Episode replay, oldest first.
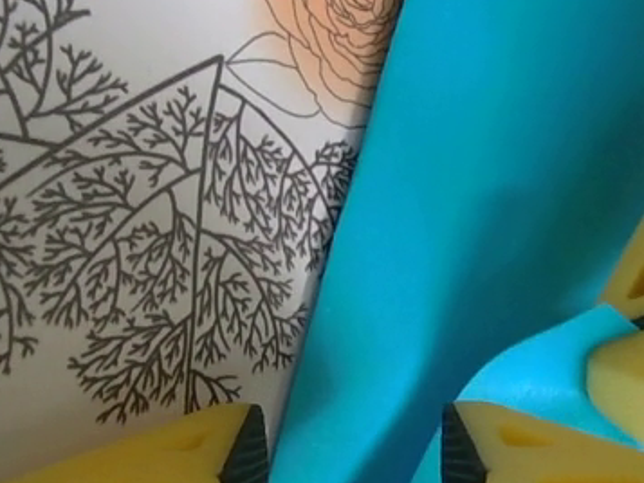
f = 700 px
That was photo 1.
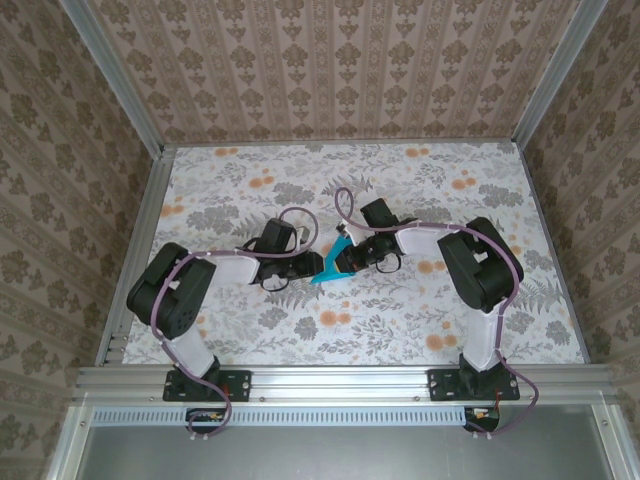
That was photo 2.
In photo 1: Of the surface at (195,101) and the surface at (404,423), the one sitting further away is the surface at (404,423).
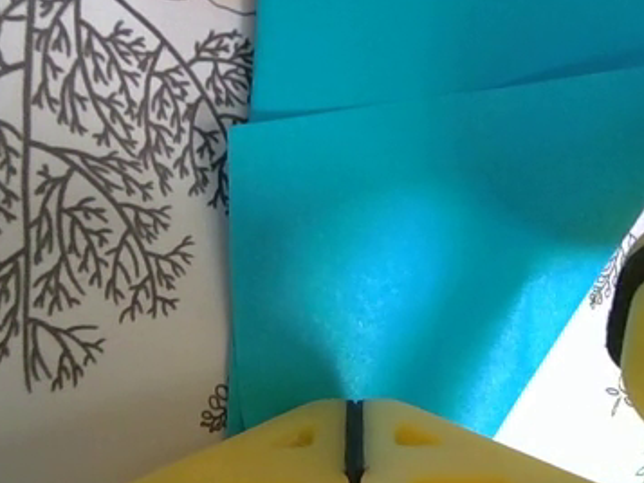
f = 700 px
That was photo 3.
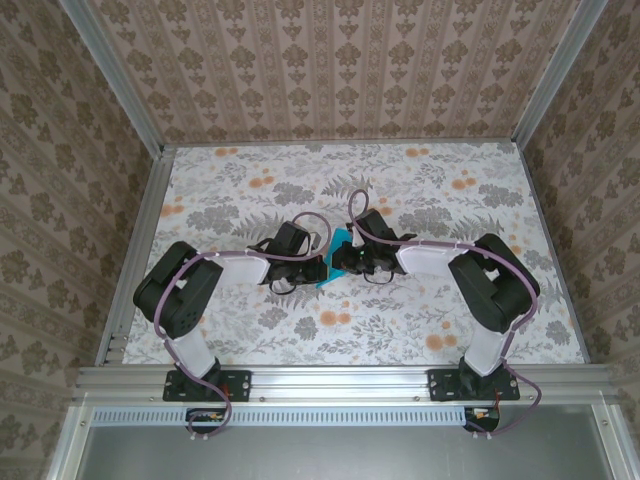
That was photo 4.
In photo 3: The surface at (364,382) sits 9.8cm from the camera.
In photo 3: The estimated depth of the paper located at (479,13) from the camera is 9.7cm.
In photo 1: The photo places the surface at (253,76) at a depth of 9.3cm.
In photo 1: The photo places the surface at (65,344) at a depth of 8.3cm.
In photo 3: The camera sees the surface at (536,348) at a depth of 11.5cm.
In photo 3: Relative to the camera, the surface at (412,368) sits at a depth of 10.1cm.
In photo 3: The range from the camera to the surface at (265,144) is 8.3cm.
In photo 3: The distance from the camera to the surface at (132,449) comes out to 8.3cm.
